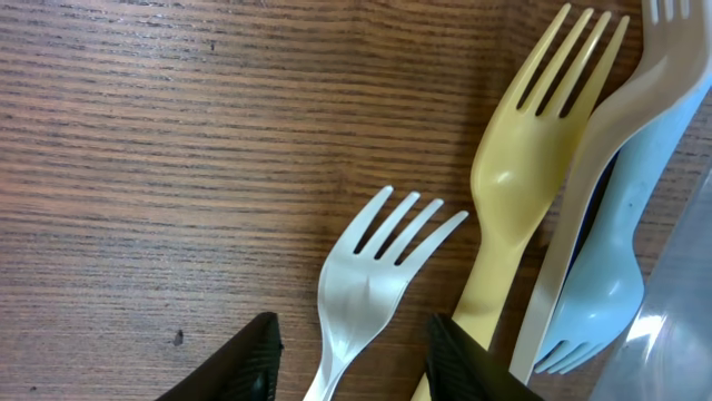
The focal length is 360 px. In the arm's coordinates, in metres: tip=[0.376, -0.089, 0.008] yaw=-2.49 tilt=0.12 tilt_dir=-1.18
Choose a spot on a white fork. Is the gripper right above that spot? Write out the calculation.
White fork: pixel (373, 279)
Where the gripper would land: (351, 294)
Error right in the picture ≈ 0.006 m
Error up in the picture ≈ 0.005 m
Picture right, in the arm's axes = (cos(yaw), sin(yaw)) = (cos(-2.49), sin(-2.49)) = (-0.795, -0.606)
Picture up, in the arm's axes = (-sin(yaw), cos(yaw)) = (0.606, -0.795)
Move = error right × picture right + error up × picture up = 0.006 × (-0.795, -0.606) + 0.005 × (0.606, -0.795) = (-0.002, -0.008) m
Goal = tip + move = (0.376, -0.089) + (-0.002, -0.008) = (0.374, -0.097) m
Distance to move = √((-0.002)² + (-0.008)²) = 0.008 m
Lined up (within 0.02 m)? 0.008 < 0.02, so yes
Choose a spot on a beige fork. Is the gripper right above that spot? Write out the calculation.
Beige fork: pixel (623, 121)
Where the gripper would land: (351, 294)
Error right in the picture ≈ 0.067 m
Error up in the picture ≈ 0.053 m
Picture right, in the arm's axes = (cos(yaw), sin(yaw)) = (cos(-2.49), sin(-2.49)) = (-0.795, -0.606)
Picture up, in the arm's axes = (-sin(yaw), cos(yaw)) = (0.606, -0.795)
Move = error right × picture right + error up × picture up = 0.067 × (-0.795, -0.606) + 0.053 × (0.606, -0.795) = (-0.021, -0.083) m
Goal = tip + move = (0.376, -0.089) + (-0.021, -0.083) = (0.355, -0.172) m
Distance to move = √((-0.021)² + (-0.083)²) = 0.086 m
Lined up (within 0.02 m)? 0.086 ≥ 0.02, so no
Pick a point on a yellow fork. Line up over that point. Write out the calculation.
Yellow fork: pixel (523, 178)
Where the gripper would land: (351, 294)
Error right in the picture ≈ 0.046 m
Error up in the picture ≈ 0.037 m
Picture right, in the arm's axes = (cos(yaw), sin(yaw)) = (cos(-2.49), sin(-2.49)) = (-0.795, -0.606)
Picture up, in the arm's axes = (-sin(yaw), cos(yaw)) = (0.606, -0.795)
Move = error right × picture right + error up × picture up = 0.046 × (-0.795, -0.606) + 0.037 × (0.606, -0.795) = (-0.014, -0.057) m
Goal = tip + move = (0.376, -0.089) + (-0.014, -0.057) = (0.362, -0.146) m
Distance to move = √((-0.014)² + (-0.057)²) = 0.059 m
Lined up to begin with (within 0.02 m)? 0.059 ≥ 0.02, so no
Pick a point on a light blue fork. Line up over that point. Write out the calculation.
Light blue fork: pixel (607, 296)
Where the gripper would land: (351, 294)
Error right in the picture ≈ 0.078 m
Error up in the picture ≈ 0.000 m
Picture right, in the arm's axes = (cos(yaw), sin(yaw)) = (cos(-2.49), sin(-2.49)) = (-0.795, -0.606)
Picture up, in the arm's axes = (-sin(yaw), cos(yaw)) = (0.606, -0.795)
Move = error right × picture right + error up × picture up = 0.078 × (-0.795, -0.606) + 0.000 × (0.606, -0.795) = (-0.062, -0.047) m
Goal = tip + move = (0.376, -0.089) + (-0.062, -0.047) = (0.314, -0.136) m
Distance to move = √((-0.062)² + (-0.047)²) = 0.078 m
Lined up to begin with (within 0.02 m)? 0.078 ≥ 0.02, so no
